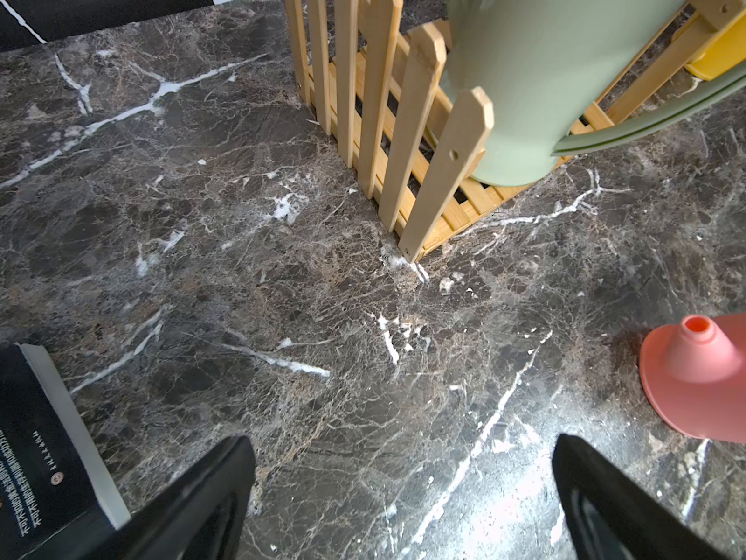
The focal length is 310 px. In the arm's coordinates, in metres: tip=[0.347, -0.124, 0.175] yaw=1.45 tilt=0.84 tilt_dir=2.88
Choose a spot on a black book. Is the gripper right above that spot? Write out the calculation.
Black book: pixel (44, 506)
Going straight down, the gripper lands at: (370, 418)
Error right in the picture ≈ -0.192 m
Error up in the picture ≈ -0.043 m
Picture right, in the arm's axes = (cos(yaw), sin(yaw)) = (cos(1.45), sin(1.45)) = (0.121, 0.993)
Picture up, in the arm's axes = (-sin(yaw), cos(yaw)) = (-0.993, 0.121)
Move = error right · picture right + error up · picture up = -0.192 · (0.121, 0.993) + (-0.043) · (-0.993, 0.121) = (0.019, -0.196) m
Target = tip + move = (0.347, -0.124) + (0.019, -0.196) = (0.366, -0.320) m
Length of the move = √(0.019² + (-0.196)²) = 0.197 m
Lined up (within 0.02 m)? 0.197 ≥ 0.02, so no
